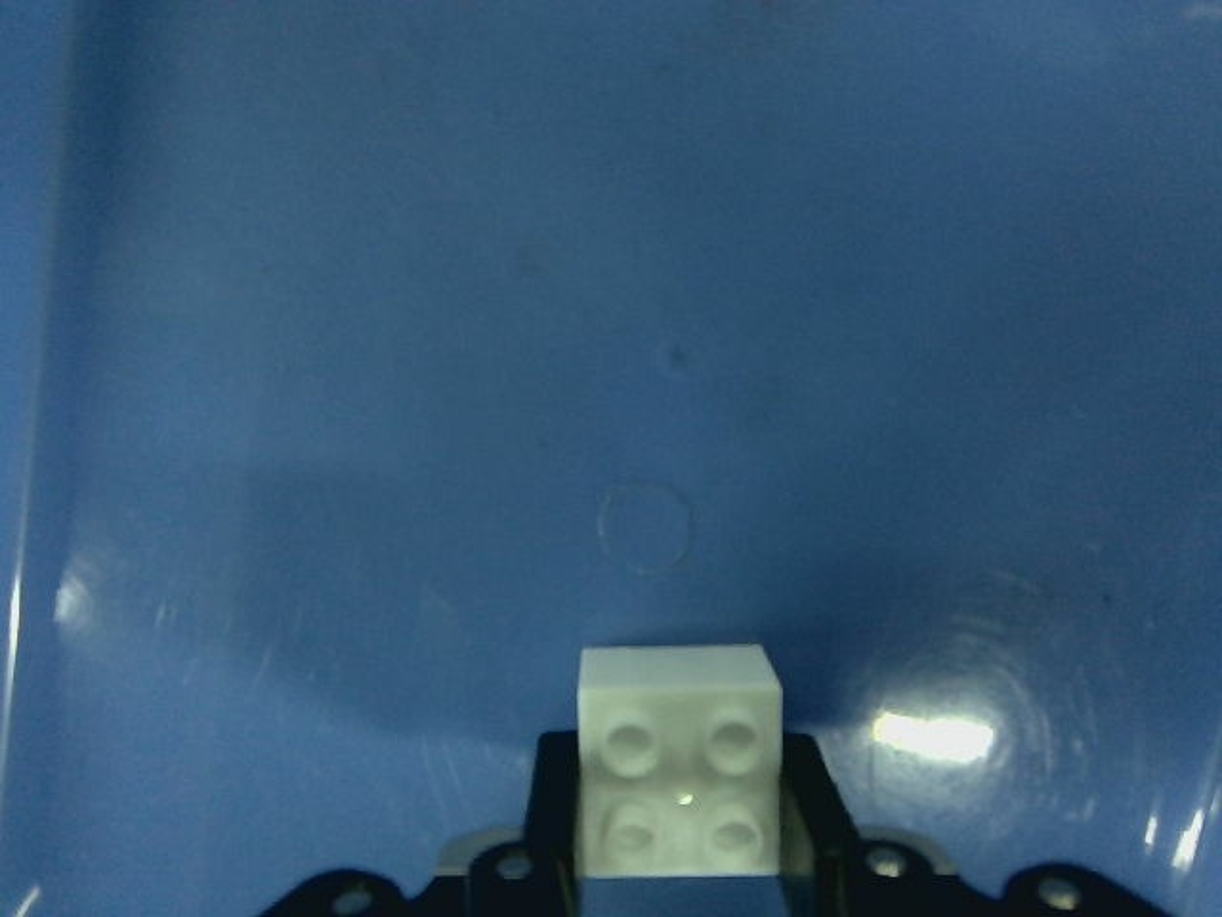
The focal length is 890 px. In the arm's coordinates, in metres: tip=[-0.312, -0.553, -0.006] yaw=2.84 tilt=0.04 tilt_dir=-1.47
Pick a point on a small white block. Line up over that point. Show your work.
Small white block: pixel (676, 721)
Going straight down, the gripper lands at: (684, 779)
Error right in the picture: about -0.002 m
Error up in the picture: about 0.018 m
Picture right, in the arm's axes = (cos(yaw), sin(yaw)) = (cos(2.84), sin(2.84)) = (-0.955, 0.297)
Picture up, in the arm's axes = (-sin(yaw), cos(yaw)) = (-0.297, -0.955)
Move = error right * picture right + error up * picture up = -0.002 * (-0.955, 0.297) + 0.018 * (-0.297, -0.955) = (-0.003, -0.018) m
Goal = tip + move = (-0.312, -0.553) + (-0.003, -0.018) = (-0.315, -0.571) m
Length of the move = sqrt((-0.003)^2 + (-0.018)^2) = 0.018 m
Lined up before the move (within 0.02 m)? 0.018 < 0.02, so yes
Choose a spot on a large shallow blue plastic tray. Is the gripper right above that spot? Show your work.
Large shallow blue plastic tray: pixel (455, 344)
Going straight down, the gripper lands at: (684, 779)
Error right in the picture: about -0.038 m
Error up in the picture: about 0.079 m
Picture right, in the arm's axes = (cos(yaw), sin(yaw)) = (cos(2.84), sin(2.84)) = (-0.955, 0.297)
Picture up, in the arm's axes = (-sin(yaw), cos(yaw)) = (-0.297, -0.955)
Move = error right * picture right + error up * picture up = -0.038 * (-0.955, 0.297) + 0.079 * (-0.297, -0.955) = (0.013, -0.087) m
Goal = tip + move = (-0.312, -0.553) + (0.013, -0.087) = (-0.299, -0.640) m
Length of the move = sqrt(0.013^2 + (-0.087)^2) = 0.088 m
Lined up (within 0.02 m)? 0.088 >= 0.02, so no
